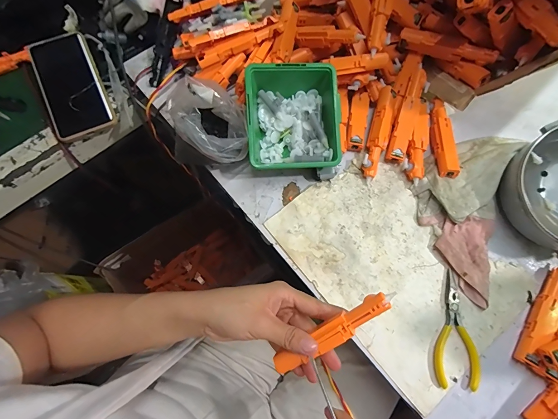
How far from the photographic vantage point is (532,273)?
35.0 cm

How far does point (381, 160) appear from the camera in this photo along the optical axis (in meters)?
0.400

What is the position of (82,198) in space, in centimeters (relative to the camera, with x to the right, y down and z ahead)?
(-56.5, -3.0, 89.6)

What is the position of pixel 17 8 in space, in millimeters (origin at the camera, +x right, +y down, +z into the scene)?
(-385, -297, 470)

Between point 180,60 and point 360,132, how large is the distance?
256mm

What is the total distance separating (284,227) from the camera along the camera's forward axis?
373mm

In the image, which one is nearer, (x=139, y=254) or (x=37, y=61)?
(x=37, y=61)

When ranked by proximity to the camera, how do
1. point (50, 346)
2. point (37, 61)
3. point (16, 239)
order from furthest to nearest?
point (16, 239), point (37, 61), point (50, 346)

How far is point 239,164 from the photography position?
0.397m

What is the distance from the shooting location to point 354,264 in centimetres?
36.0

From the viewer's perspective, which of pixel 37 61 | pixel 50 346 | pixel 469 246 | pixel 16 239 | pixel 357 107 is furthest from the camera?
pixel 16 239

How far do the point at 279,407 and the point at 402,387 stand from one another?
182 mm

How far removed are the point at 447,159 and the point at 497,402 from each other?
279 millimetres

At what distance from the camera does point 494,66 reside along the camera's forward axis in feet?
1.252

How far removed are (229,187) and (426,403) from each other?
335 mm

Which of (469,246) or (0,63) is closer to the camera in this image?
(469,246)

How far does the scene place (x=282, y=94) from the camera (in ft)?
1.303

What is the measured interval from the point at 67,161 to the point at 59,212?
524 millimetres

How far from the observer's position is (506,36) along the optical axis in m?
0.342

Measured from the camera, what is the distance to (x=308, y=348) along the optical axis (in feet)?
0.854

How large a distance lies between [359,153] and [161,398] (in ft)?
1.218

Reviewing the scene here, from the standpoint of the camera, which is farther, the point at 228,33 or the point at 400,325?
the point at 228,33

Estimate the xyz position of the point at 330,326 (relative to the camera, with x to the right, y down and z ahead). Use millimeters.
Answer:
(46, 104, 262)
